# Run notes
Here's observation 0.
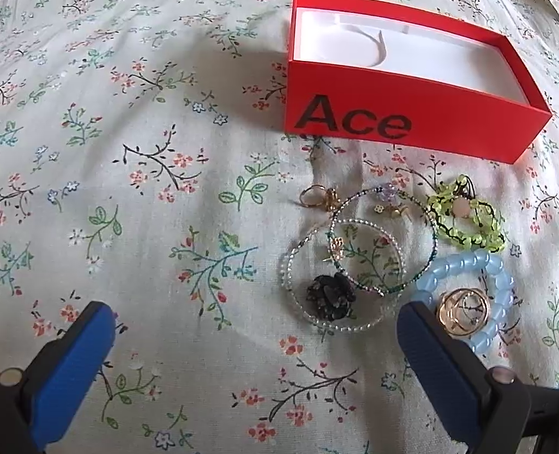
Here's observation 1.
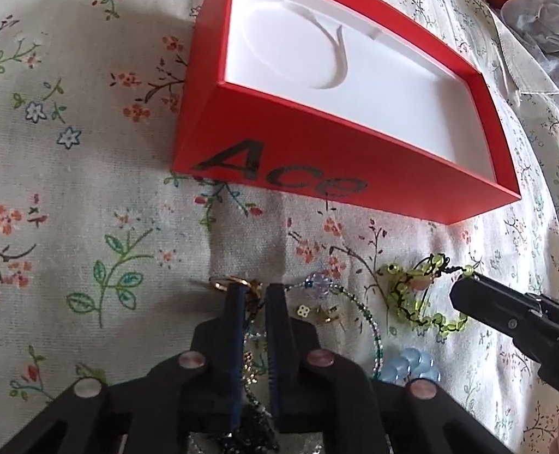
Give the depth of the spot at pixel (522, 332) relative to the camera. 0.125 m or so.
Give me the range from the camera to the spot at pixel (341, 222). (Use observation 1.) It's 0.155 m away.
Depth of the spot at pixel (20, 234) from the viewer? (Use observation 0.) The camera is 0.163 m from the spot at pixel (20, 234).
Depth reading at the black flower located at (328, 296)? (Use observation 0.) Estimated at 0.159 m.
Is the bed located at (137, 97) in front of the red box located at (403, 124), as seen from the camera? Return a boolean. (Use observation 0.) false
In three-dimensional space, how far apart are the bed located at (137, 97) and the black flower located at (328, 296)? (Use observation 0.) Somewhere around 0.190 m.
